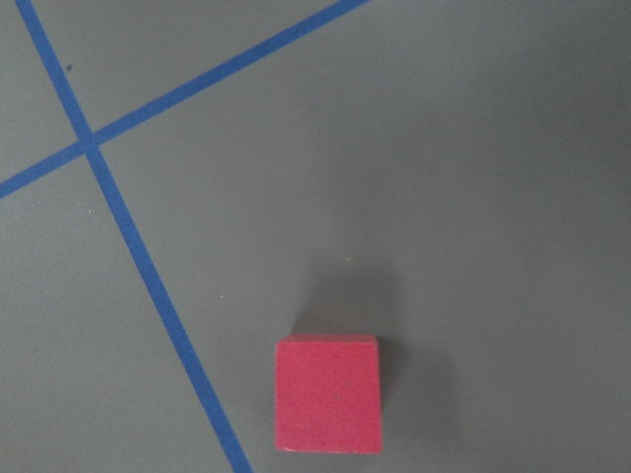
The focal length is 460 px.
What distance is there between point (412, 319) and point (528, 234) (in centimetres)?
8.5

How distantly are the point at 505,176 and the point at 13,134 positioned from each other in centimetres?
32.0

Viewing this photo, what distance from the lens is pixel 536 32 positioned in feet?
0.932

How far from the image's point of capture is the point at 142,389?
10.92 inches

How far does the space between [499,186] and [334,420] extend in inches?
6.50

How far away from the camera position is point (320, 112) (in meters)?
0.290

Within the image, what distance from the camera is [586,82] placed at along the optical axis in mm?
278

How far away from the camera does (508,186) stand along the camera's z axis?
0.898 ft

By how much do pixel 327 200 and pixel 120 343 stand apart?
155 millimetres

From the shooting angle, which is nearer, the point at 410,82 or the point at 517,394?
the point at 517,394

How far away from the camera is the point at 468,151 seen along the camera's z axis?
27.9 centimetres

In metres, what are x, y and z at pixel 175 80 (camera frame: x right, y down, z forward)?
(-0.092, -0.104, 0.301)

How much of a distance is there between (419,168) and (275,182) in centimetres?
8.9

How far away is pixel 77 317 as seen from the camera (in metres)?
0.286

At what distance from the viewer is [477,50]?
286 mm

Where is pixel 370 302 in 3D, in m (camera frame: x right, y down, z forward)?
(0.033, 0.038, 0.273)

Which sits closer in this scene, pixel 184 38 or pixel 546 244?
pixel 546 244

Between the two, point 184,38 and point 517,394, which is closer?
point 517,394

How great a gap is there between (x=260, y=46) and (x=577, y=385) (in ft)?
0.920

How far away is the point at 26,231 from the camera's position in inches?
11.66

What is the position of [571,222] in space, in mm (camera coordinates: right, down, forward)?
(150, -10, 268)
